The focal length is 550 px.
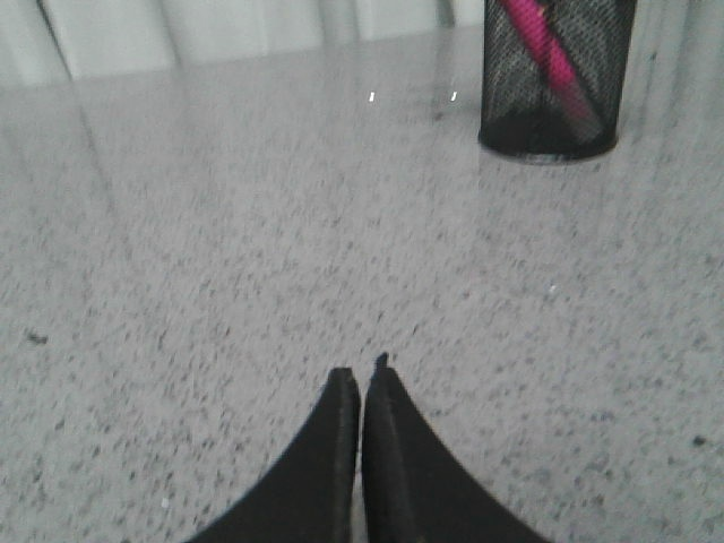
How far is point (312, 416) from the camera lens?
88mm

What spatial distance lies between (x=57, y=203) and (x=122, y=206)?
43 mm

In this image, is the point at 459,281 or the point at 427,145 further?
the point at 427,145

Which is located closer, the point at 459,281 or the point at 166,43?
the point at 459,281

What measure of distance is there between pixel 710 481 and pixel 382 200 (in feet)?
0.607

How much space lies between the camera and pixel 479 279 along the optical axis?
0.221 m

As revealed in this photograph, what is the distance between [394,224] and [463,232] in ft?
0.110

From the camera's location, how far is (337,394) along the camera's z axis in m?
0.097

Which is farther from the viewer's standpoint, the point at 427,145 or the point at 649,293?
the point at 427,145

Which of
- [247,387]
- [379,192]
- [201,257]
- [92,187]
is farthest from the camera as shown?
[92,187]

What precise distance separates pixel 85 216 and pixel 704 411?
0.959ft

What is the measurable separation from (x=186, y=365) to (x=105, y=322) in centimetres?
4.8

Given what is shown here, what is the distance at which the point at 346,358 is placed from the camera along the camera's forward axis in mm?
191

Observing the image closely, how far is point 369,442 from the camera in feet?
0.320

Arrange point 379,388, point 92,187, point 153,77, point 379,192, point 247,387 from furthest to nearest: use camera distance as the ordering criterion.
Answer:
point 153,77 > point 92,187 > point 379,192 > point 247,387 > point 379,388

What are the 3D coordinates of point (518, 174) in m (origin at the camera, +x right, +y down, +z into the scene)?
(0.084, -0.039, 0.298)

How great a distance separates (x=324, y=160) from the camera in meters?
0.340

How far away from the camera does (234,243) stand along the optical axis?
263 millimetres

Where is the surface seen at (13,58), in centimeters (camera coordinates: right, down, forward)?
(-33.3, -17.9, 53.2)

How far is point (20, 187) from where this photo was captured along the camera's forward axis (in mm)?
344

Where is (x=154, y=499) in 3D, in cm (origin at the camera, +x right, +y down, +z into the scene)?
(-5.6, 6.8, 15.1)

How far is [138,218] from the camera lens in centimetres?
29.4

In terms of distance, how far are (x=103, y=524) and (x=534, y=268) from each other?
0.558 ft
